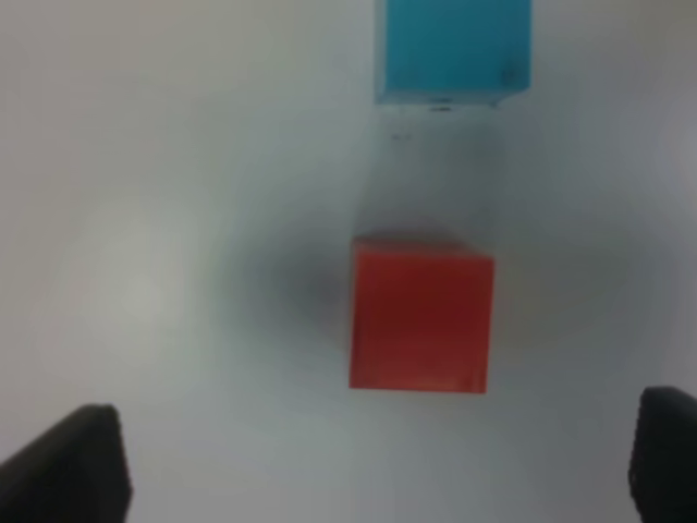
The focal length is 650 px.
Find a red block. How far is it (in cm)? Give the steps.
Location: (422, 316)
Endpoints: (353, 312), (491, 318)
Size in pixels = sqrt((491 - 353)^2 + (318 - 312)^2) = 138 px
Actual size: about 3.8 cm
Depth = focal length * actual size / size in pixels = 650 * 3.8 / 138 = 17.9 cm
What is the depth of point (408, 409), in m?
0.214
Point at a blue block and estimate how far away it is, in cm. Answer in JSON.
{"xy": [452, 49], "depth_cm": 17.1}
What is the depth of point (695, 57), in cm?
20.8
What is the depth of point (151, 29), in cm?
20.3
